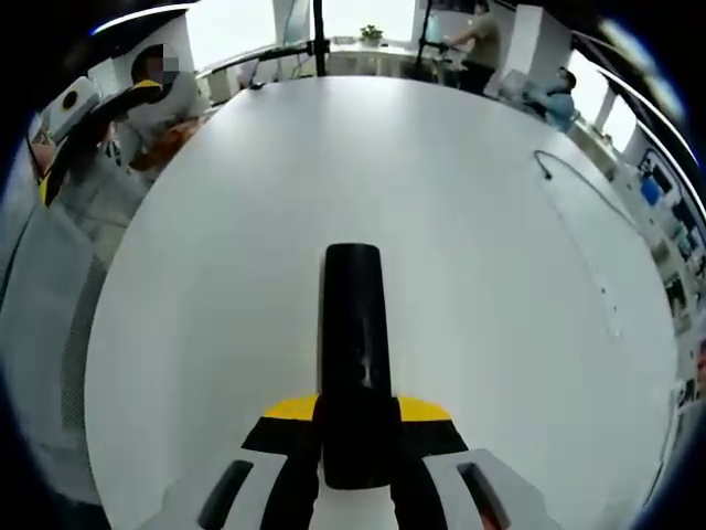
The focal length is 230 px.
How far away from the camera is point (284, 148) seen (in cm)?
24.8

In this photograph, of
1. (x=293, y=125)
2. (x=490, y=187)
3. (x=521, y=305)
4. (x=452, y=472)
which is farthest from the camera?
(x=293, y=125)

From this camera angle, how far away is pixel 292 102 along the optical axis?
343 mm

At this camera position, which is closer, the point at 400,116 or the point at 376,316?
the point at 376,316

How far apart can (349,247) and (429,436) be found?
11.7 centimetres

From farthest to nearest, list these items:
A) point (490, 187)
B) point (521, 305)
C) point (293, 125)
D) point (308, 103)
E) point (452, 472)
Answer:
1. point (308, 103)
2. point (293, 125)
3. point (490, 187)
4. point (521, 305)
5. point (452, 472)

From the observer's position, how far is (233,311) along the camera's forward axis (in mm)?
150

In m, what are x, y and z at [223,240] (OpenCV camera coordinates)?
(-0.115, -0.039, 0.179)

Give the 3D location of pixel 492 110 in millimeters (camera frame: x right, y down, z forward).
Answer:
(362, -457, 405)

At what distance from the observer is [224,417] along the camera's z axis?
0.379 ft

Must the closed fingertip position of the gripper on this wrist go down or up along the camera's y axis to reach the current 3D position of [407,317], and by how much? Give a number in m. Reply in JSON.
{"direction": "up", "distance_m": 0.034}

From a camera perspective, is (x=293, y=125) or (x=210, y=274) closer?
(x=210, y=274)

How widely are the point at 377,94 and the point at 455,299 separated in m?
0.461

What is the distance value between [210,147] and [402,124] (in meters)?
0.300

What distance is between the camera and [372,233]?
18.3 cm

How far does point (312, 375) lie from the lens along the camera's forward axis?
5.22 inches

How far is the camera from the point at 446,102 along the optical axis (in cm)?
37.9

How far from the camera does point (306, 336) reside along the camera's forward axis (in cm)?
14.4

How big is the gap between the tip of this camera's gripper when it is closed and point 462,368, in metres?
0.060

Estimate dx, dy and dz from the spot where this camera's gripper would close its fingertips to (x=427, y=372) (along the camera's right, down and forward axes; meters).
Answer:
(0.034, 0.000, 0.007)

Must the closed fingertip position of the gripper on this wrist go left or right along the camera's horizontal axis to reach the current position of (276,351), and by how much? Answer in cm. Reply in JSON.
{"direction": "left", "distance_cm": 6.1}

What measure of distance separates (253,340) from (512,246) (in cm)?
23.2

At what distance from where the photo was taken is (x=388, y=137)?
26.3cm

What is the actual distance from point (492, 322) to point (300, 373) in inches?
5.42

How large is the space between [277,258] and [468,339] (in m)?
0.150

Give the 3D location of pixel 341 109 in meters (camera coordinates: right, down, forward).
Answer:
(-0.023, -0.294, 0.312)
